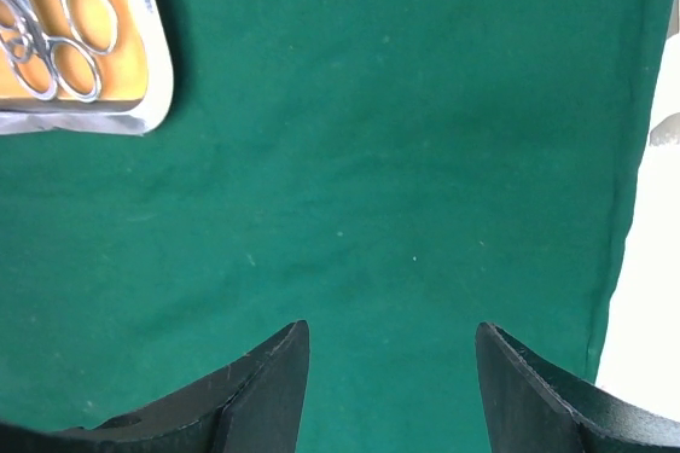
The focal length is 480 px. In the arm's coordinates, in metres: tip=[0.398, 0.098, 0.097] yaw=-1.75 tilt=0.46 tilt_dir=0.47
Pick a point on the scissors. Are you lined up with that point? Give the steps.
Scissors: pixel (28, 42)
Spot straight below the gripper: (445, 227)
Error right in the image ~ -0.197 m
Error up in the image ~ 0.075 m
Image right, in the arm's axes = (cos(yaw), sin(yaw)) = (cos(-1.75), sin(-1.75)) = (-0.178, -0.984)
Image up, in the arm's axes = (-sin(yaw), cos(yaw)) = (0.984, -0.178)
Move = error right * image right + error up * image up = -0.197 * (-0.178, -0.984) + 0.075 * (0.984, -0.178) = (0.109, 0.180) m
New position = tip + move = (0.398, 0.098) + (0.109, 0.180) = (0.507, 0.278) m
Length of the move = sqrt(0.109**2 + 0.180**2) = 0.210 m
Lined up (within 0.02 m)? 0.210 >= 0.02, so no
